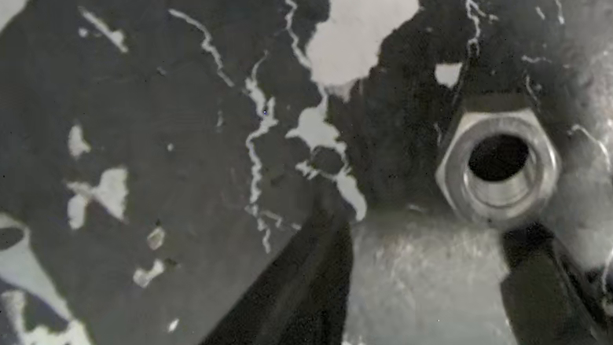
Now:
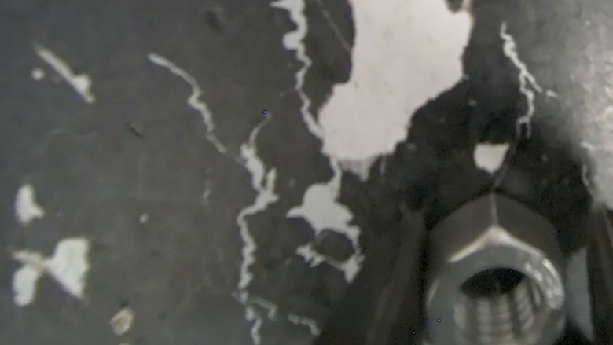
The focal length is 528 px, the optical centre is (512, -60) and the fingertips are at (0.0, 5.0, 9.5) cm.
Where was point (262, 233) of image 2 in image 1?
[267, 153]
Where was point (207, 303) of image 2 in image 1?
[224, 218]
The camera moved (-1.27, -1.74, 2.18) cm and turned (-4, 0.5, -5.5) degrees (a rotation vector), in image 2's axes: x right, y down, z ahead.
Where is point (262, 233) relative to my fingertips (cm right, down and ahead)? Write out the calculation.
Match in image 1: (267, 153)
Lens distortion: small
Corrected for the turn = (267, 153) rotated by (4, -0.5, 5.5) degrees = (250, 88)
Disparity in y = 88 − 233 = -145 px
Pixels from centre = 88 − (-60) = 148 px
Depth = (focal length × move down − pixels from centre × move ahead) / disparity = (528 × (-1.74) − 148 × 2.18) / (-145) = (-918.72 − 322.64) / (-145) = -1241.36 / (-145) = 8.6 cm
Right of the camera ≈ -4.0 cm
Down from the camera ≈ 4.4 cm
Offset = (right, down, depth) − fingertips = (-4.0, 4.4, 8.6) − (0.0, 5.0, 9.5) = (-4.0, -0.6, -0.9) cm
Between the fingers? maybe
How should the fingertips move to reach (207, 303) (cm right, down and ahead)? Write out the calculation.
Match in image 1: (224, 218)
Lens distortion: small
Corrected for the turn = (224, 218) rotated by (4, -0.5, 5.5) degrees = (204, 146)
Disparity in y = 146 − 303 = -157 px
Pixels from centre = 146 − (-60) = 206 px
Depth = (focal length × move down − pixels from centre × move ahead) / disparity = (528 × (-1.74) − 206 × 2.18) / (-157) = (-918.72 − 449.08) / (-157) = -1367.8 / (-157) = 8.7 cm
Right of the camera ≈ -5.0 cm
Down from the camera ≈ 5.6 cm
Offset = (right, down, depth) − fingertips = (-5.0, 5.6, 8.7) − (0.0, 5.0, 9.5) = (-5.0, 0.6, -0.8) cm
Between the fingers? no
